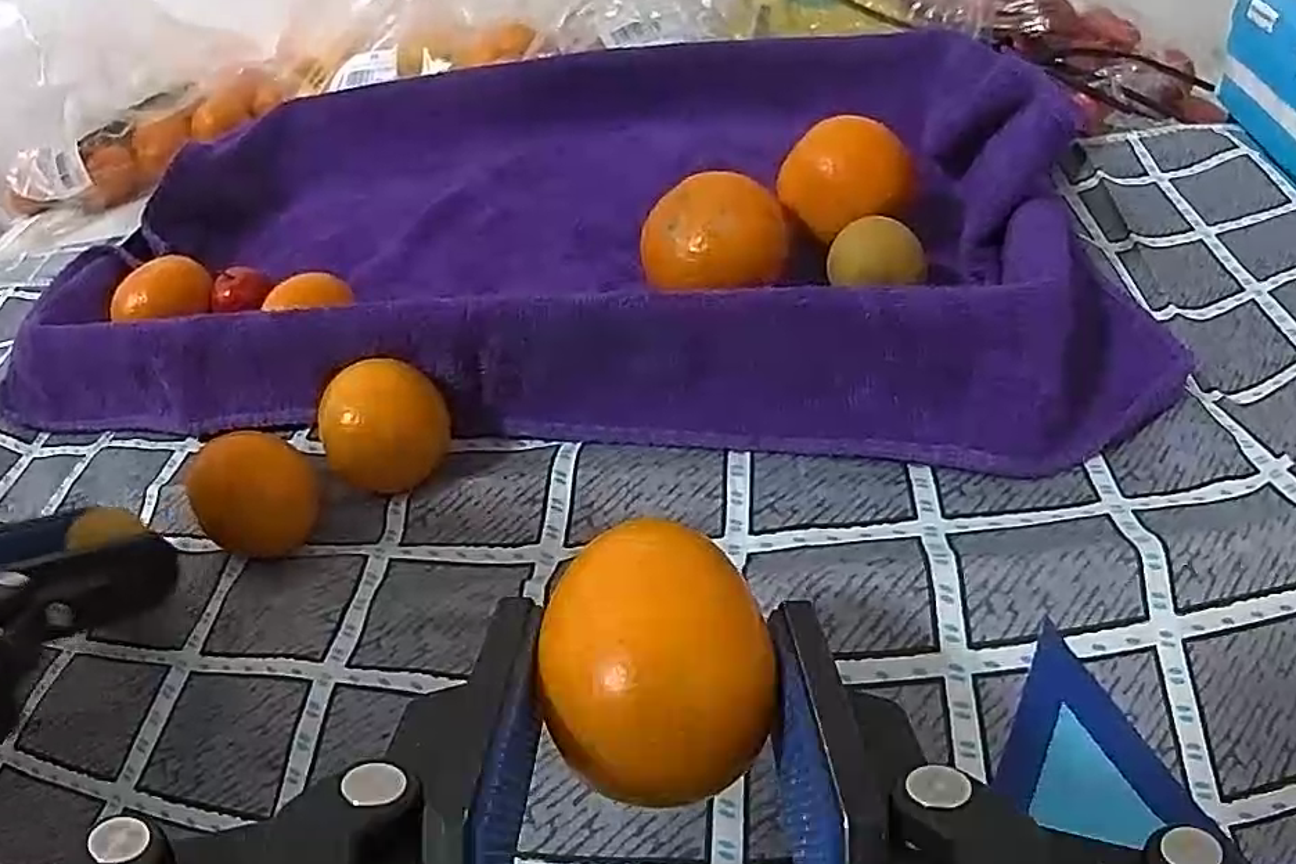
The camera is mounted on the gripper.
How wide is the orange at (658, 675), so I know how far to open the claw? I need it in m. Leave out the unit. 0.030
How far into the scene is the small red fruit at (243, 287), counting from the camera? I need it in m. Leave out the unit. 0.273
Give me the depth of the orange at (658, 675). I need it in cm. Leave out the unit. 9.7
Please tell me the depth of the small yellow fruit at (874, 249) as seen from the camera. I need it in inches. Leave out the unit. 8.8
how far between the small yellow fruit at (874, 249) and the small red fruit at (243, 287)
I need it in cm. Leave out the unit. 21.0
